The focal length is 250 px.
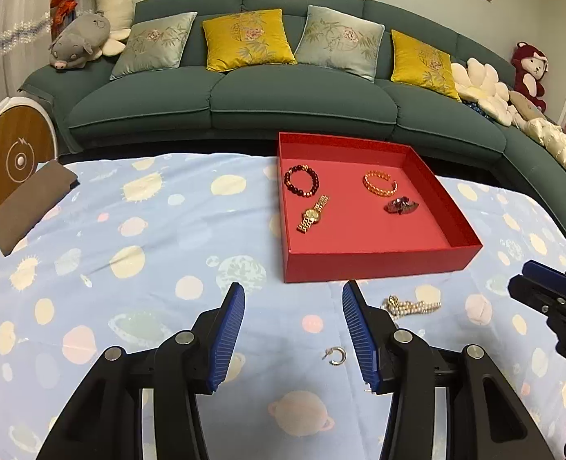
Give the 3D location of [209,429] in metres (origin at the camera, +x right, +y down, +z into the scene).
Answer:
(-0.061, 0.158, 0.148)

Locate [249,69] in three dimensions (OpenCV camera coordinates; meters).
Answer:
(-0.151, -0.681, 0.920)

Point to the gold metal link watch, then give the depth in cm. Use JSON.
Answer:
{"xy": [313, 214], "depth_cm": 31.3}

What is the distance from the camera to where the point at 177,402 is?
51 millimetres

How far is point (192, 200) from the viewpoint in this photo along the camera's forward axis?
12.97 inches

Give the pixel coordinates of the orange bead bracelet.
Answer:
[379,183]

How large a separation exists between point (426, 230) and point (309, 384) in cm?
26.4

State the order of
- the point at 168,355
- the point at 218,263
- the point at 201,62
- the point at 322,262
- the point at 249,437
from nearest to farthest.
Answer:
the point at 168,355, the point at 249,437, the point at 322,262, the point at 218,263, the point at 201,62

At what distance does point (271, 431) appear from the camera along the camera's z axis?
152 millimetres

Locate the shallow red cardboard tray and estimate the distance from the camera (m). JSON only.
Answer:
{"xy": [375, 266], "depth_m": 0.240}

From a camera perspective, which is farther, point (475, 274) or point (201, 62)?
point (201, 62)

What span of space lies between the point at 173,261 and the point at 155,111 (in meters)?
0.786

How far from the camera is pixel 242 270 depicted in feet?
0.854

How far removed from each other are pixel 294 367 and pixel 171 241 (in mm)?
193

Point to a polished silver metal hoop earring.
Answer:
(336,355)

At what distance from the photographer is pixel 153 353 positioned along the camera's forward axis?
2.92 inches

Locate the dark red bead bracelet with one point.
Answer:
(302, 180)

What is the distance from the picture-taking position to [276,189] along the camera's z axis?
354 mm

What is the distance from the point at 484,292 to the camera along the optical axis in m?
0.246

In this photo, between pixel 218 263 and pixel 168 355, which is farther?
pixel 218 263

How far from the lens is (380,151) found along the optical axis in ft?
1.330

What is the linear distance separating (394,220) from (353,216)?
0.202 feet

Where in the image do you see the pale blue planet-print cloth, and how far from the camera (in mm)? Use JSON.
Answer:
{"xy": [150, 278], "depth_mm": 241}
